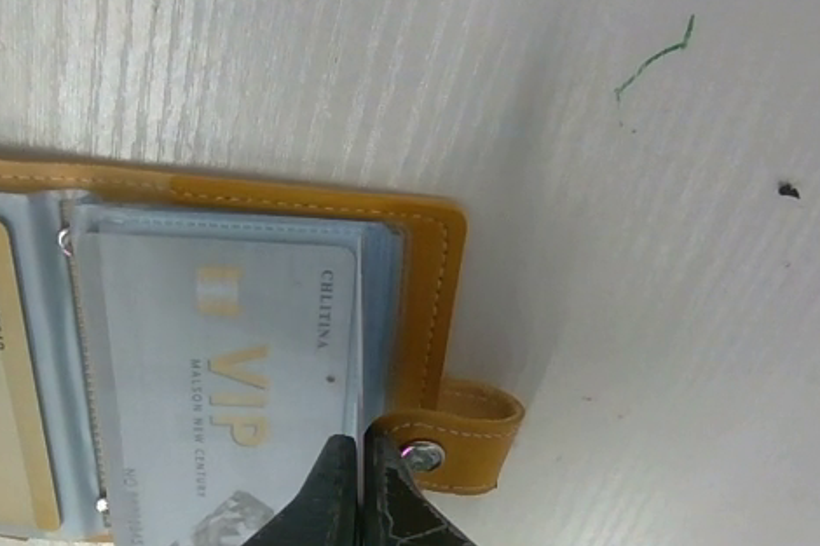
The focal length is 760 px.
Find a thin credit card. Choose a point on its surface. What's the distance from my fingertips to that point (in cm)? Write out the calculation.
Where the fingertips would meet: at (359, 449), depth: about 15.0 cm
Thin credit card: at (220, 316), depth: about 15.5 cm
Ahead = object depth - fingertip depth = 15.5 - 15.0 = 0.5 cm
Right of the fingertips: about -2.9 cm
Down from the fingertips: about -2.7 cm
Total distance = sqrt(ahead^2 + right^2 + down^2) = sqrt(0.5^2 + (-2.9)^2 + (-2.7)^2) = 4.0 cm
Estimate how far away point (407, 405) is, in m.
0.17
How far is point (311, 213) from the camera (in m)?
0.15
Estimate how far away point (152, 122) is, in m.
0.14
